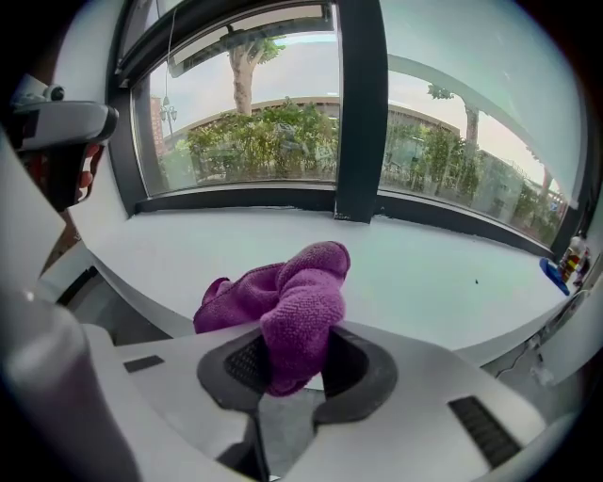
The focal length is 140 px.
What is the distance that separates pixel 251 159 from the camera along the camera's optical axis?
38.0cm

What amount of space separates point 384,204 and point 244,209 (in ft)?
1.133

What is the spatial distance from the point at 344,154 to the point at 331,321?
0.832 feet

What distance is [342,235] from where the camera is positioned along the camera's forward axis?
0.246 meters

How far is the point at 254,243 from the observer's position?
0.243 meters

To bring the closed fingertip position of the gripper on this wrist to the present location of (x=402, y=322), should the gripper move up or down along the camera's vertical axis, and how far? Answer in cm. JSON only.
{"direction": "down", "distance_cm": 2.7}

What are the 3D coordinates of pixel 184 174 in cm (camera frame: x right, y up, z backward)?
(-46.1, 27.8, -44.0)

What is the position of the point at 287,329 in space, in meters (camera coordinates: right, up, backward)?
(-0.007, -0.046, -0.071)

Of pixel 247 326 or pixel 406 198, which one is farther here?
pixel 406 198

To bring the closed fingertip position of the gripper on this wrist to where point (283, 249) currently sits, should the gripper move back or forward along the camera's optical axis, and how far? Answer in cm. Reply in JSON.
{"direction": "forward", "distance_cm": 12.1}

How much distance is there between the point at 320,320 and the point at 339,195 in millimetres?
239

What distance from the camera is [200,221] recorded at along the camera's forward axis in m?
0.324

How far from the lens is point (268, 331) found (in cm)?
7.4

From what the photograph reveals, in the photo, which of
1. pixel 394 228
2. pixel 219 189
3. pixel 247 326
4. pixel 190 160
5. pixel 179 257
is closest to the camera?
pixel 247 326

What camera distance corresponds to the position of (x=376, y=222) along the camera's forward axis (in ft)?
0.929

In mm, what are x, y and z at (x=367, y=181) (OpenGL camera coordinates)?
(123, 116, -235)

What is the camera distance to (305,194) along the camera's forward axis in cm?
31.7

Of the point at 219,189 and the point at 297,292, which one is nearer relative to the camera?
the point at 297,292

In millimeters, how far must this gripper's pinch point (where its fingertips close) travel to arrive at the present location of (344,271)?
52

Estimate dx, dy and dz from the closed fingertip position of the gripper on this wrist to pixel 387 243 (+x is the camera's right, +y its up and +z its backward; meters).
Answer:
(0.159, 0.055, -0.120)

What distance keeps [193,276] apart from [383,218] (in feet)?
1.281

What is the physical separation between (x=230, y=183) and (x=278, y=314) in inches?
18.37

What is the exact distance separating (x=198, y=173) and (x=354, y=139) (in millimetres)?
528

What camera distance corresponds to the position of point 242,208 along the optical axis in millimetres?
360

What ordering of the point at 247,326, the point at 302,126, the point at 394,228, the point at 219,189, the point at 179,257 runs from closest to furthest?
the point at 247,326
the point at 179,257
the point at 394,228
the point at 302,126
the point at 219,189

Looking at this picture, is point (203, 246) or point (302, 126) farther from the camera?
point (302, 126)

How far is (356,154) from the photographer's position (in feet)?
0.706
